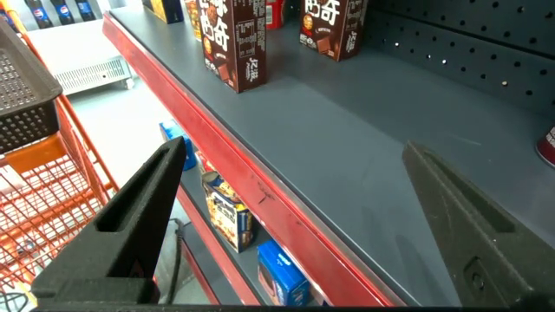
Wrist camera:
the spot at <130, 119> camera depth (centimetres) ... 160.7
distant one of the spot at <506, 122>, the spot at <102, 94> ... spot at <102, 94>
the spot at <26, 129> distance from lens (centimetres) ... 47.5
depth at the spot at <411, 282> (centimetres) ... 20.6
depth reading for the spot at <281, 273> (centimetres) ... 42.4
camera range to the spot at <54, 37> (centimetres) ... 148.5
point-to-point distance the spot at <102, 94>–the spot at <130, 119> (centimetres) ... 35.4
